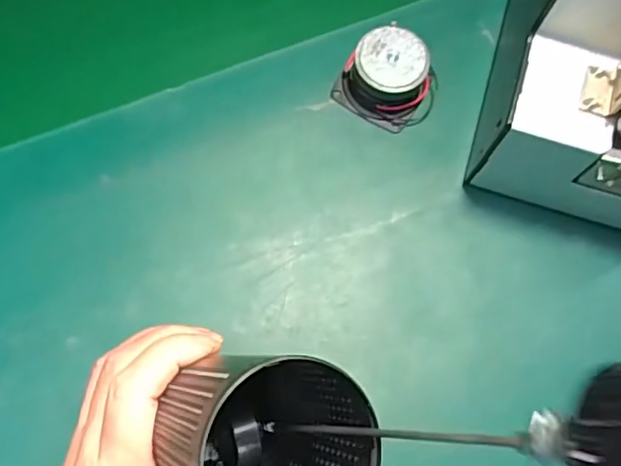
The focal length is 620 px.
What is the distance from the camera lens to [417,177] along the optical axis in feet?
1.243

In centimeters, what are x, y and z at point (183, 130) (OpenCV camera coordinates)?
(-7.7, -6.3, 37.7)

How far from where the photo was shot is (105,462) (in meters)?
0.223

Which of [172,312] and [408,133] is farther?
[408,133]

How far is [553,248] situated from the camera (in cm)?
37.5

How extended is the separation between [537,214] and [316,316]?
0.503 ft

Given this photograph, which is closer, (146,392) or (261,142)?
(146,392)

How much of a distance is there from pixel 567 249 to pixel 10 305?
1.067ft

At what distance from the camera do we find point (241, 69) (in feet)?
1.296

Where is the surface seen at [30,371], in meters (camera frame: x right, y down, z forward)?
(-0.151, 0.075, 0.334)

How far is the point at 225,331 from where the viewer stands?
35.3cm

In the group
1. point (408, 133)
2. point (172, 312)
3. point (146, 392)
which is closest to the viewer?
point (146, 392)

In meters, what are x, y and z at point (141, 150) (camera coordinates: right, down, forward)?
(-0.101, -0.049, 0.371)

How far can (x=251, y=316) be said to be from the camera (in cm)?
35.5

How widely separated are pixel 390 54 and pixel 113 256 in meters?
0.202

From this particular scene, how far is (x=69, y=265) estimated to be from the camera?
35.4 centimetres

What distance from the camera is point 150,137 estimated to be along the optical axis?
1.227ft

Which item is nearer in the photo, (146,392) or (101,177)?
(146,392)

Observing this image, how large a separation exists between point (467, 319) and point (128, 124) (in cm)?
23.0

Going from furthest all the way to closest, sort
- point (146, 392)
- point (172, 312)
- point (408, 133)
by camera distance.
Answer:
point (408, 133)
point (172, 312)
point (146, 392)

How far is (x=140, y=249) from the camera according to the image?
36.0 cm

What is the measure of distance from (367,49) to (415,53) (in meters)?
0.029

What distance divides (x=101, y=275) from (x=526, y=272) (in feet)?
0.807
